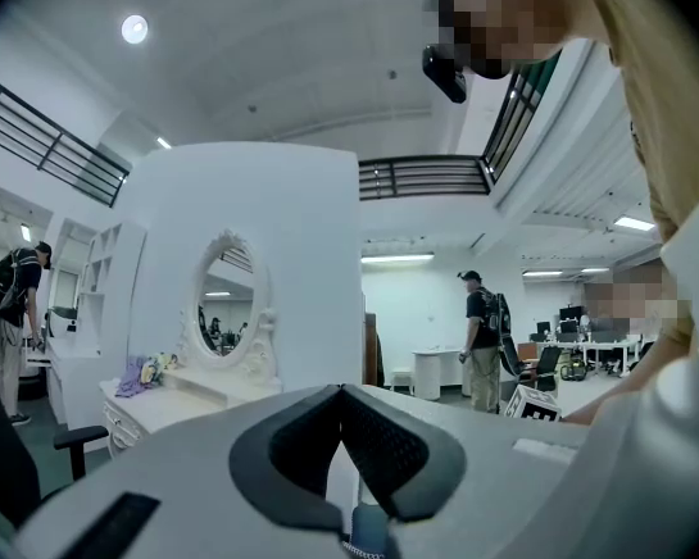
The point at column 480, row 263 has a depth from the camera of 354 centimeters.
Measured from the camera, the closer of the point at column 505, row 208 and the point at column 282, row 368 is the point at column 282, row 368.
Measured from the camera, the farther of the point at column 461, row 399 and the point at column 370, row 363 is the point at column 461, row 399.
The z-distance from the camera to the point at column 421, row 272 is 368 centimeters.
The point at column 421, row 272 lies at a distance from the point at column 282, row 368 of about 341 centimeters.
